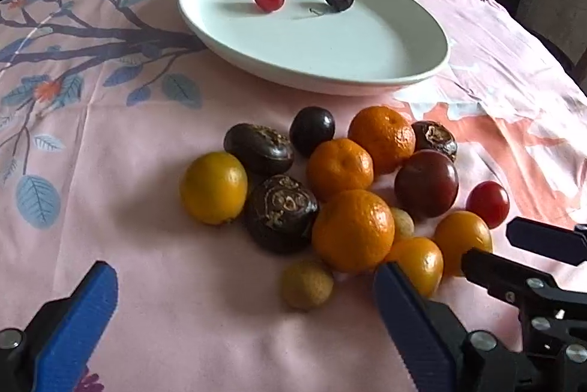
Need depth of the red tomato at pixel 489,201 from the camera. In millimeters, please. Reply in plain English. The distance between the lens and the red tomato at pixel 489,201 is 189 mm.
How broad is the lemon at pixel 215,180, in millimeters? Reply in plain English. The lemon at pixel 215,180 is approximately 33 mm in width.
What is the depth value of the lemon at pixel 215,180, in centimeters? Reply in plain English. The depth of the lemon at pixel 215,180 is 17.8 cm.
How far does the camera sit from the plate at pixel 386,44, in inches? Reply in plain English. The distance from the camera to the plate at pixel 386,44 is 12.8 in.
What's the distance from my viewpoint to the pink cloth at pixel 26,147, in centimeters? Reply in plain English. The camera sees the pink cloth at pixel 26,147 at a depth of 21.9 cm.
